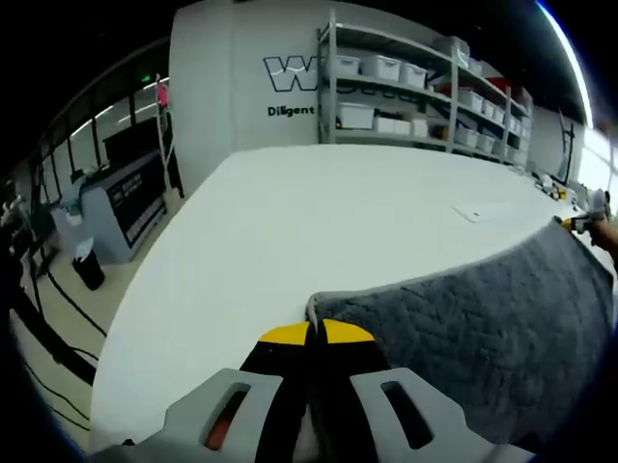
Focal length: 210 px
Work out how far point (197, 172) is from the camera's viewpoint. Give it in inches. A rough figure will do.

About 78 inches.

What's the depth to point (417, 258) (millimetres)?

Somewhere near 187 millimetres.

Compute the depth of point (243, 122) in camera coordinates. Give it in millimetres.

Point (243, 122) sits about 1948 millimetres away.

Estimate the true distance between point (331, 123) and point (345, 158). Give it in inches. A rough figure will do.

Around 53 inches.

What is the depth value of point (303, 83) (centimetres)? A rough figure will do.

About 187 centimetres from the camera.

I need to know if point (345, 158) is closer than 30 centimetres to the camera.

No.

